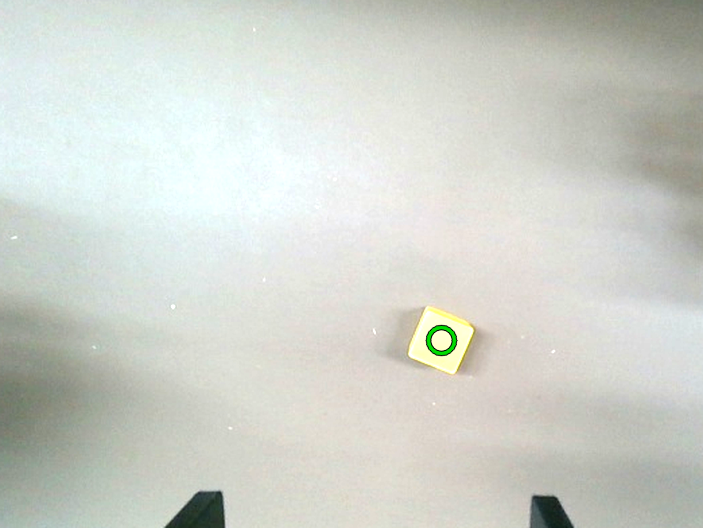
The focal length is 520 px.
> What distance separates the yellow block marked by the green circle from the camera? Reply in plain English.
It's about 510 millimetres away.
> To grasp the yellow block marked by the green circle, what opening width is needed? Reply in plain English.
51 millimetres or so.
